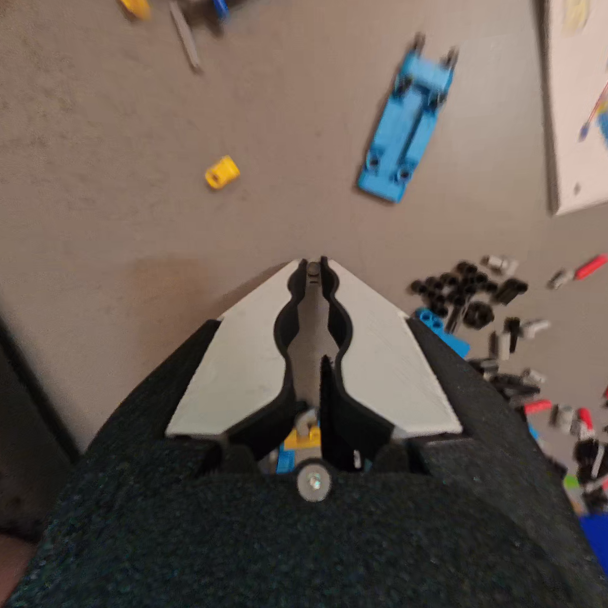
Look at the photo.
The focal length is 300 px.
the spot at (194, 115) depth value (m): 0.142
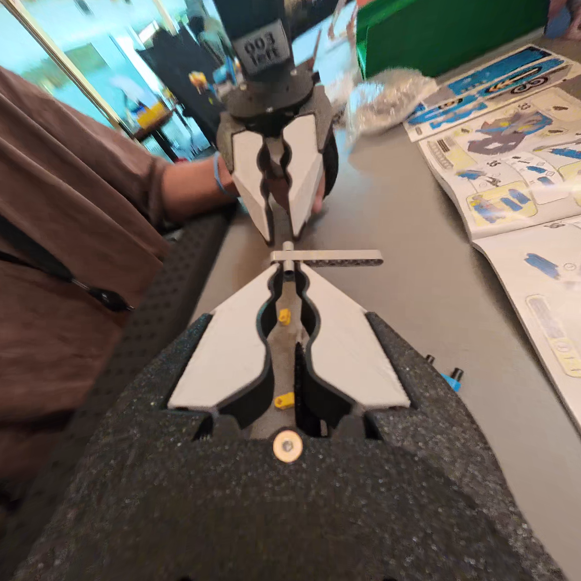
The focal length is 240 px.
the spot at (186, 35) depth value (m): 1.188
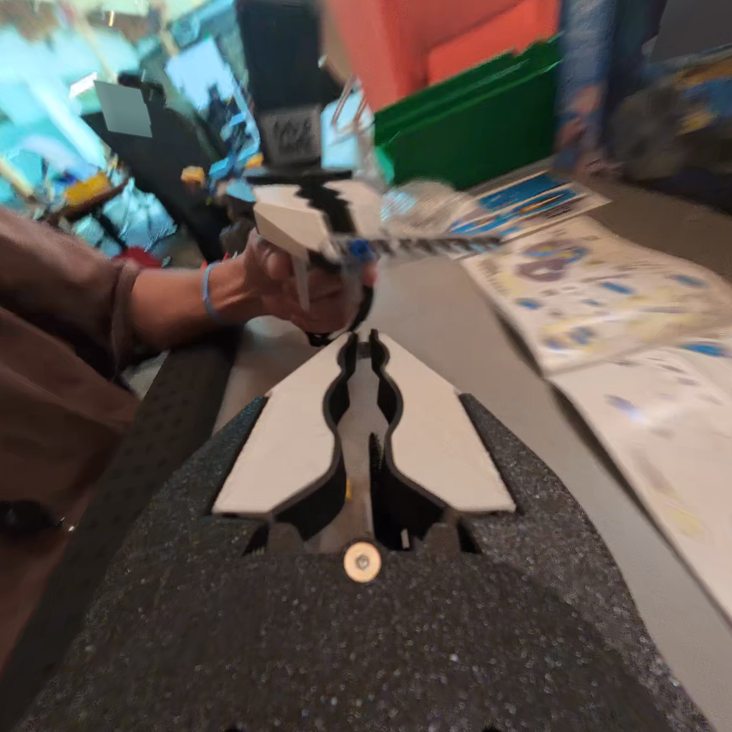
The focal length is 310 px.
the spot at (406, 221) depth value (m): 0.381
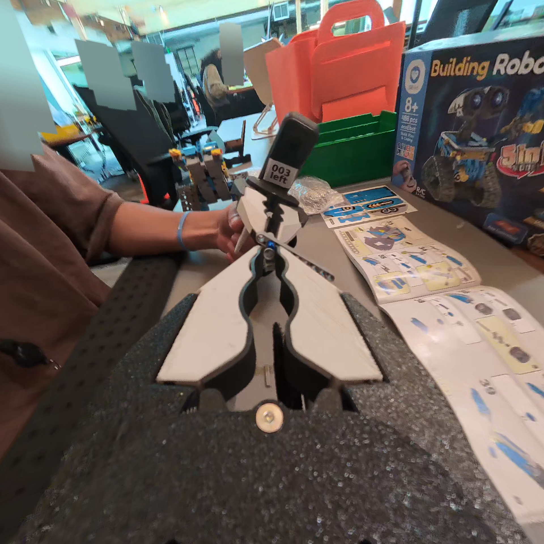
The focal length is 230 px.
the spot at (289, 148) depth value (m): 0.270
